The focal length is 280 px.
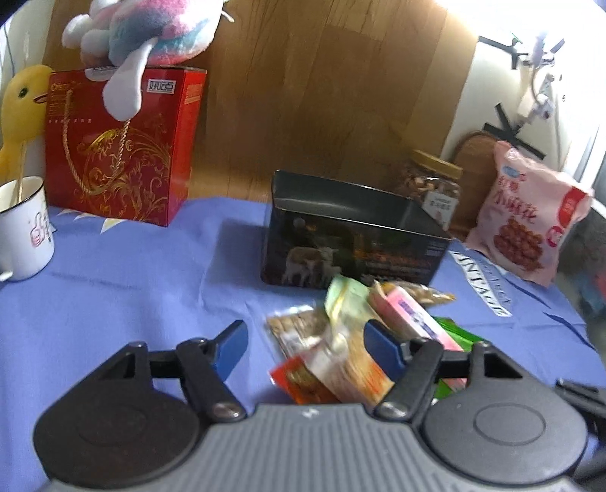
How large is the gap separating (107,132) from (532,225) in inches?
26.07

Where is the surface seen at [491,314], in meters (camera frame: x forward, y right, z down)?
(0.326, 0.251, 0.075)

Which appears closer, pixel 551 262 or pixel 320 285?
pixel 320 285

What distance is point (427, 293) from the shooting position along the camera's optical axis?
10.49 inches

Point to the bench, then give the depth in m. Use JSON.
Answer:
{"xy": [114, 288], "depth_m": 0.215}

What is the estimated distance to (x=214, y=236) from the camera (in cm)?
31.5

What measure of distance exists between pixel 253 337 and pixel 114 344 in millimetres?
117

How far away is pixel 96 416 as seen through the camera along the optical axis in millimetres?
47

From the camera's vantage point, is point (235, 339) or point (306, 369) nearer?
point (235, 339)

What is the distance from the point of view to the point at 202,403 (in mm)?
61

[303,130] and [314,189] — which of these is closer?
[314,189]

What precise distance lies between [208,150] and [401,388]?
0.431 metres

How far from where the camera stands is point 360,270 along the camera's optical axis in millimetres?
289

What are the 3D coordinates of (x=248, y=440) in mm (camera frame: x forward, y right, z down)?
(51, -13, 39)

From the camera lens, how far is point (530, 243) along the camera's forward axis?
16.02 inches

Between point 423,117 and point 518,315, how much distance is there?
35.1cm

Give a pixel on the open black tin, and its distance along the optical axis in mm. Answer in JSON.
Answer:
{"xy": [352, 242], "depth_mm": 268}

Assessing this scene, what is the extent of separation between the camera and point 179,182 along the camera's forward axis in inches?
13.22

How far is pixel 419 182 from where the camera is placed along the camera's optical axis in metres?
0.388
